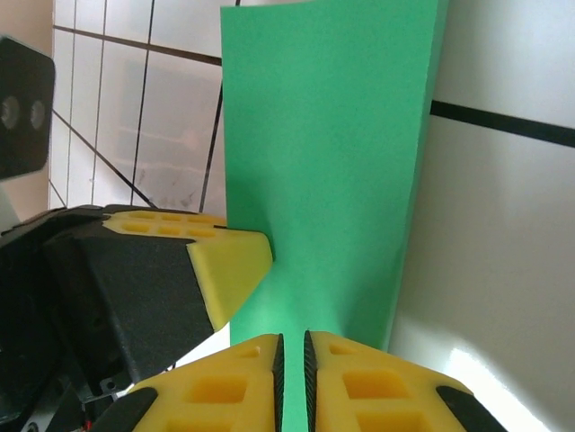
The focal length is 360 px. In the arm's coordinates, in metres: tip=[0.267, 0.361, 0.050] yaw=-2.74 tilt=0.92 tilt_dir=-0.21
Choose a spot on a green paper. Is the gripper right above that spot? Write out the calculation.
Green paper: at (328, 78)
Spot straight below the gripper: (361, 327)
Error right in the picture ~ 0.001 m
Error up in the picture ~ 0.076 m
Picture right, in the arm's axes = (cos(yaw), sin(yaw)) = (cos(-2.74), sin(-2.74)) = (-0.920, -0.391)
Picture up, in the arm's axes = (-sin(yaw), cos(yaw)) = (0.391, -0.920)
Move = error right * picture right + error up * picture up = 0.001 * (-0.920, -0.391) + 0.076 * (0.391, -0.920) = (0.029, -0.070) m
Target = tip + move = (0.267, 0.361) + (0.029, -0.070) = (0.296, 0.291) m
Length of the move = sqrt(0.029**2 + (-0.070)**2) = 0.076 m
Lined up (within 0.02 m)? 0.076 >= 0.02, so no
